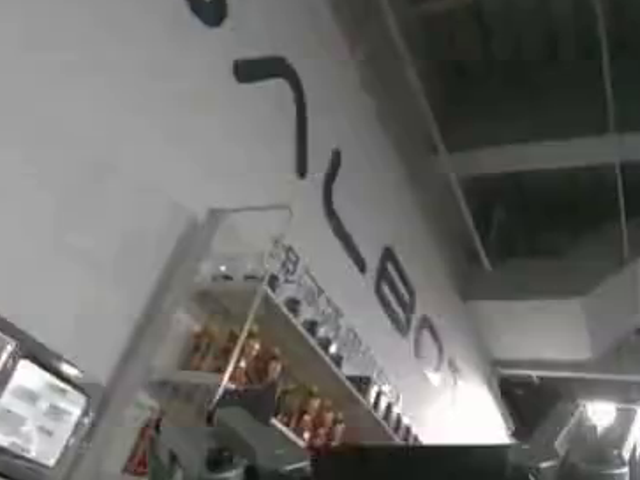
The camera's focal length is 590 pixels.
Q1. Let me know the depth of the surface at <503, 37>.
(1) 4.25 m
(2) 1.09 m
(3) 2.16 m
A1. 1

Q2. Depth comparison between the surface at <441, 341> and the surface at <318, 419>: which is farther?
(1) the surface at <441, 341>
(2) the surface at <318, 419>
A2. 1

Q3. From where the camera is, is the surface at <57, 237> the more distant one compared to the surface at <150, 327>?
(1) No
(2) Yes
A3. 1

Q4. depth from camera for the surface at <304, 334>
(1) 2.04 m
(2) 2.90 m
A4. 1

